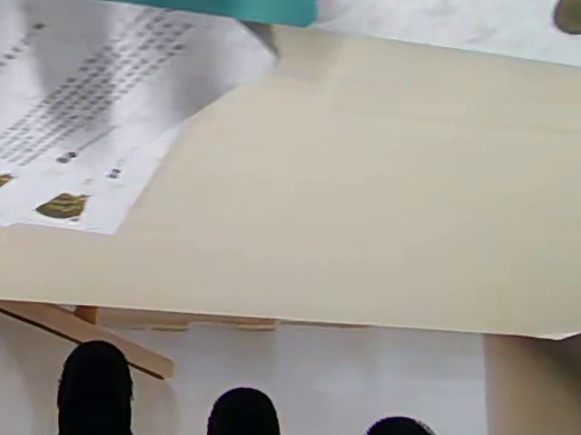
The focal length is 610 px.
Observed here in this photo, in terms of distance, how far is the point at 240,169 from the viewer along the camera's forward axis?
279 millimetres

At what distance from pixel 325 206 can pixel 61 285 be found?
8.38 inches

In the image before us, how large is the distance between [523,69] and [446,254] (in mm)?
180

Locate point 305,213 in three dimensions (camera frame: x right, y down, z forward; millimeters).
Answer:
(5, -3, 328)

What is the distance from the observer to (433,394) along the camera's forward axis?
622 mm

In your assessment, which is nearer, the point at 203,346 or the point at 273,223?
the point at 273,223

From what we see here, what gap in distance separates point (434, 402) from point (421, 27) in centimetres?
49.9

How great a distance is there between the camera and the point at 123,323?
554 millimetres

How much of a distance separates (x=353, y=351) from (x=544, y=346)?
16.9cm

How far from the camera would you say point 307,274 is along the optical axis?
16.35 inches

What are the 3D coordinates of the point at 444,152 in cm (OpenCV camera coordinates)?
(6.0, -2.7, 27.7)

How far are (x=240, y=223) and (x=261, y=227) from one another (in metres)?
0.014

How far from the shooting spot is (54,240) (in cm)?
33.9

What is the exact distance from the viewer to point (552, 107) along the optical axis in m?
0.250

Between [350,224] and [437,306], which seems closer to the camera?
[350,224]

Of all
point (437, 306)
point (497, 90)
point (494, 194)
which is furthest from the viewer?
point (437, 306)

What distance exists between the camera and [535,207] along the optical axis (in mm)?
334

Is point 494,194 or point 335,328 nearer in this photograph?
point 494,194

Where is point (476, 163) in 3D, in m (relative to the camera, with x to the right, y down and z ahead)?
(0.075, -0.023, 0.289)

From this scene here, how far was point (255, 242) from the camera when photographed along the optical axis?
0.361 m

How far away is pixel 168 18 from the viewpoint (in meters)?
0.163

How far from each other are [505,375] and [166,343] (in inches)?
12.21

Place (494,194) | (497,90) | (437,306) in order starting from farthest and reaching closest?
(437,306)
(494,194)
(497,90)
